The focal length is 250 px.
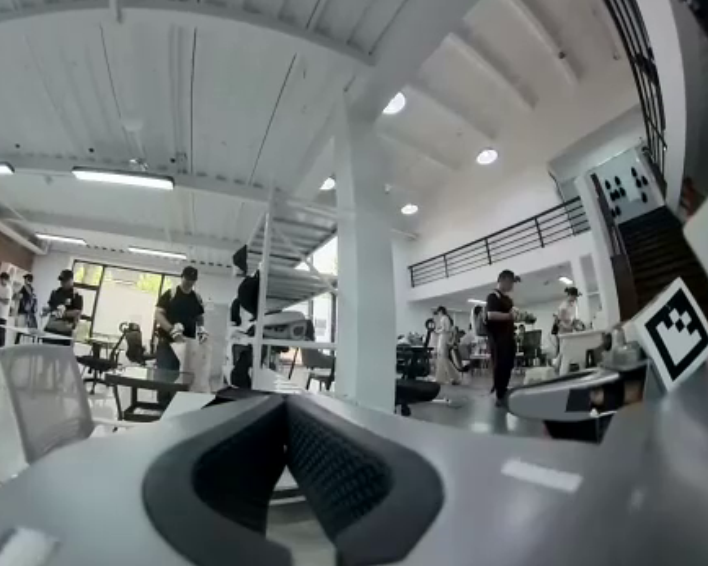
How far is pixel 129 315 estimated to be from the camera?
3884 mm

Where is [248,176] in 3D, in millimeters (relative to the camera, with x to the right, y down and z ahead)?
(-1245, -1330, 2687)

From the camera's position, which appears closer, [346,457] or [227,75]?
[346,457]

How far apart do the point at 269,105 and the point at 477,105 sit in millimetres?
4259

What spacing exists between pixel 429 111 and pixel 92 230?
6.830 metres

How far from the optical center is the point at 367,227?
1.448 m

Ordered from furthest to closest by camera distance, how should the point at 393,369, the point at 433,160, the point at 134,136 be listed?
the point at 433,160, the point at 134,136, the point at 393,369

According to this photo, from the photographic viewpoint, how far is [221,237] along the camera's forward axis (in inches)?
169.12

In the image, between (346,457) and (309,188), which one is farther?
(309,188)

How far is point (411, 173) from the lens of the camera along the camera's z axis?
611.0cm

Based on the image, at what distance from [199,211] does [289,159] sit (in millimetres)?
1935

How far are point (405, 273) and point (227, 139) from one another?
6.820m

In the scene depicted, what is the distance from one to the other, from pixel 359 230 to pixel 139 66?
2.169 metres

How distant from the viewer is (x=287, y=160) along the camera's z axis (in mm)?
2526

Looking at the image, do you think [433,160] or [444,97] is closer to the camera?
[444,97]

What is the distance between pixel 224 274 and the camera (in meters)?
5.213

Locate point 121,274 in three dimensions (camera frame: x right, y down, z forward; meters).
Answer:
(-4.934, -0.151, 3.795)

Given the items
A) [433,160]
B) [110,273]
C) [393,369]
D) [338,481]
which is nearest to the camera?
[338,481]

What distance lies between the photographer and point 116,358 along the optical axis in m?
2.548

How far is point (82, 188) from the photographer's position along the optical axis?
6.796ft

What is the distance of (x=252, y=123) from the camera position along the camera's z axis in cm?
194.0

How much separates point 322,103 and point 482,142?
4899mm

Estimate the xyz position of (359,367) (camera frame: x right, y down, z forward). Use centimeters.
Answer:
(3.8, 42.0, 121.2)
